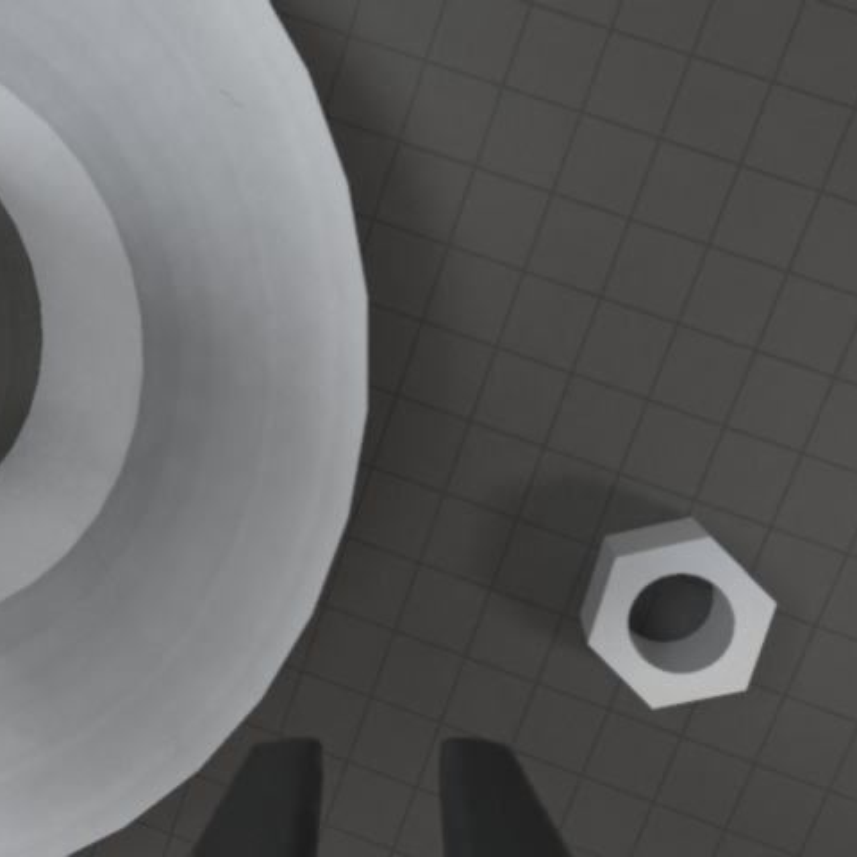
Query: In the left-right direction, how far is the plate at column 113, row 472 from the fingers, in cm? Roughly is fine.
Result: left 4 cm
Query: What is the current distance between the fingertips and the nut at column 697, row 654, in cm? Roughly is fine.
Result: 5 cm
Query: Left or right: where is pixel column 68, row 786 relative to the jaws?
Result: left
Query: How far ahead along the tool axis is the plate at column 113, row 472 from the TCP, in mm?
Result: 47 mm
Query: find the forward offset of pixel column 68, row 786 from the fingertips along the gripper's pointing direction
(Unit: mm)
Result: 23 mm
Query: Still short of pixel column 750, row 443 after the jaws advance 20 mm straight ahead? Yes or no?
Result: yes
